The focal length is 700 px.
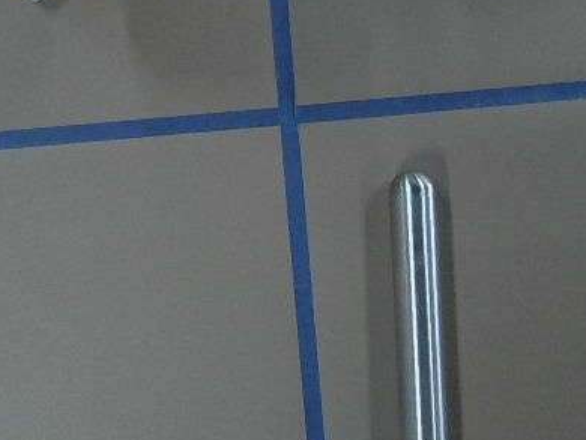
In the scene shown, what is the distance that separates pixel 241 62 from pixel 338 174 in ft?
0.264

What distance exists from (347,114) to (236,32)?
74mm

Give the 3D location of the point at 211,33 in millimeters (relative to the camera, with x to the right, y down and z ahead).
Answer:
(-44, -100, 370)

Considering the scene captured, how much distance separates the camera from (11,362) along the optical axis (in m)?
0.373

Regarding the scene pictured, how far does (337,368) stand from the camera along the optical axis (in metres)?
0.386

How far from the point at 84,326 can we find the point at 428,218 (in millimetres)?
194

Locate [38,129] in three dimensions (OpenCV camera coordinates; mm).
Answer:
(-136, -48, 366)

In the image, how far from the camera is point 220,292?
379 millimetres

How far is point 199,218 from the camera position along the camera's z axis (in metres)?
0.376

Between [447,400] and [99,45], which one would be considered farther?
[447,400]

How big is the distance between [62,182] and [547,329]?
0.277 metres

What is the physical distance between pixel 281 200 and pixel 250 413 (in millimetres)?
118

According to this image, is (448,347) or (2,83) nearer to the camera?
(2,83)

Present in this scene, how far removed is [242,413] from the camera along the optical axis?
38.4cm

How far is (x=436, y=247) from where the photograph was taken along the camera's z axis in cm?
38.2

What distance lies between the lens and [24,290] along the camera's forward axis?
0.371 meters

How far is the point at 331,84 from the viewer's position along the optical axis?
377 mm

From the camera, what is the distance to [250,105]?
14.74 inches

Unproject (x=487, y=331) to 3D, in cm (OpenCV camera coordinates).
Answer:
(10.6, 6.1, 39.2)

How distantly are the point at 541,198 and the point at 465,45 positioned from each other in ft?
0.306

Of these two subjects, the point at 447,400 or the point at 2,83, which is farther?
the point at 447,400
